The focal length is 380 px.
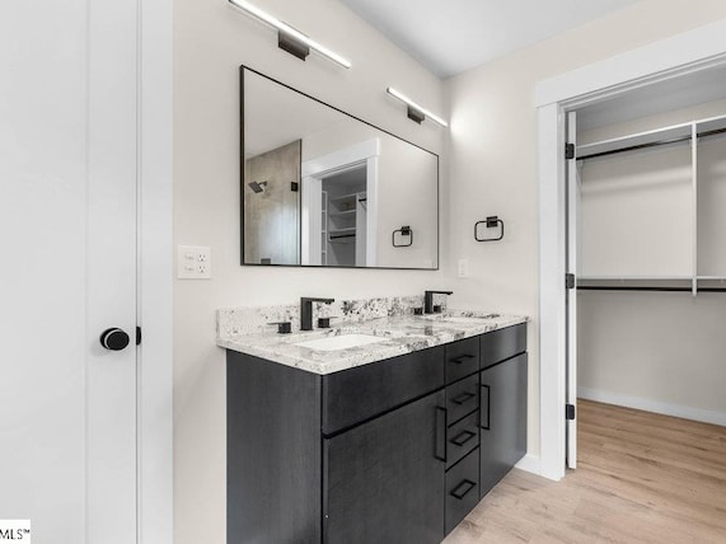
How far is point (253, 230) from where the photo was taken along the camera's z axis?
1.56m

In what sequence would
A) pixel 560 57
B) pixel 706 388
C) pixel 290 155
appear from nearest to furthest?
pixel 290 155 → pixel 560 57 → pixel 706 388

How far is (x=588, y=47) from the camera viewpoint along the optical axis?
2108 millimetres

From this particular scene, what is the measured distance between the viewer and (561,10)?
2026 mm

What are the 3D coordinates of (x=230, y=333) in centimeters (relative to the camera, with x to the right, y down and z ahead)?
(-51, 24, 147)

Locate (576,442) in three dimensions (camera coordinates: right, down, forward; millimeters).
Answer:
(1392, 1116, 2505)

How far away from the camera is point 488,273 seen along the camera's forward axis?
248 cm

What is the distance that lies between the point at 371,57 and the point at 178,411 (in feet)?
6.53

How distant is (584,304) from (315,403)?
327 cm

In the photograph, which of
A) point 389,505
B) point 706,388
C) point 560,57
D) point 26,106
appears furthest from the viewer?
point 706,388

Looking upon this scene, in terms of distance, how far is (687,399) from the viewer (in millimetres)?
3037

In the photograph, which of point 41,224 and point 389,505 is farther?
point 389,505

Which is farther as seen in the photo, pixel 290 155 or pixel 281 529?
pixel 290 155

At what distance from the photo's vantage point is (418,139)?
2.50 meters

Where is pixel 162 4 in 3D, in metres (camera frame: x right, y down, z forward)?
(-0.69, -0.92, 1.31)

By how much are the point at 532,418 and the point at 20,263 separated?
2.46 m

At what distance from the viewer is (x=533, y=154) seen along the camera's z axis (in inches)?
89.6

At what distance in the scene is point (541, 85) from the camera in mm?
2245

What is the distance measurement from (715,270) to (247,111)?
3.48 meters

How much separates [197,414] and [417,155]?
1914mm

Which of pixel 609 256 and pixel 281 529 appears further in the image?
pixel 609 256

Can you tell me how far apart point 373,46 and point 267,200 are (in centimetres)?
119

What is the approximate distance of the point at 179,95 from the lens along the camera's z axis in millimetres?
1356
